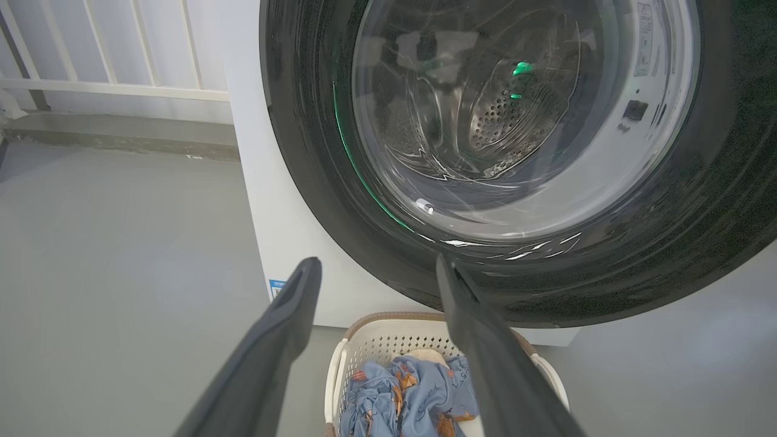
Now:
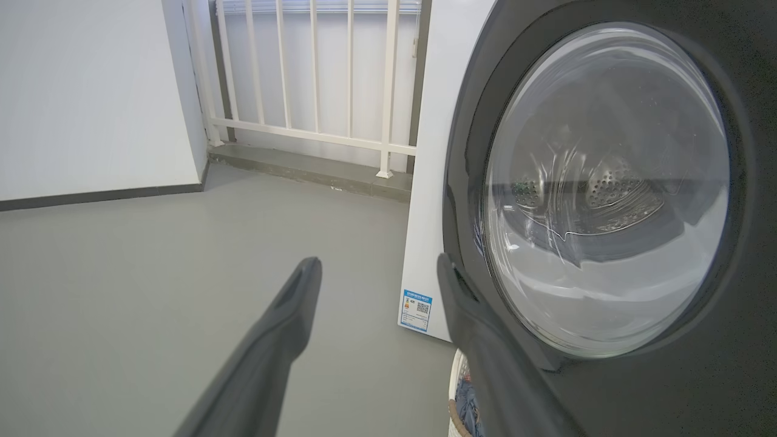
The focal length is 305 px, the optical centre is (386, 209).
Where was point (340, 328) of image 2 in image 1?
[200, 340]
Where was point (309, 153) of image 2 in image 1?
[154, 115]
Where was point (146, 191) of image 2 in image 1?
out of view
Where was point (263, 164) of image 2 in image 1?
[87, 135]
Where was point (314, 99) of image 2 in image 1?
[141, 41]
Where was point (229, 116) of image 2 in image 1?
[25, 75]
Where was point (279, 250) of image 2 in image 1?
[112, 250]
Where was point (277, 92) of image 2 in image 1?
[86, 34]
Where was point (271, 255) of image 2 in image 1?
[99, 258]
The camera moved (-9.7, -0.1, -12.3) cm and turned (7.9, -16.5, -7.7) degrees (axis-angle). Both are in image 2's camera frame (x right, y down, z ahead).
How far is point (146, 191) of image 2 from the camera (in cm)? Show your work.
Match in image 1: out of view, so can't triangulate
Estimated depth: about 122.2 cm
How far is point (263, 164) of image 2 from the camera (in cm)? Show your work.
Match in image 1: (87, 135)
Lens distortion: too large to triangulate
Estimated depth: about 145.5 cm
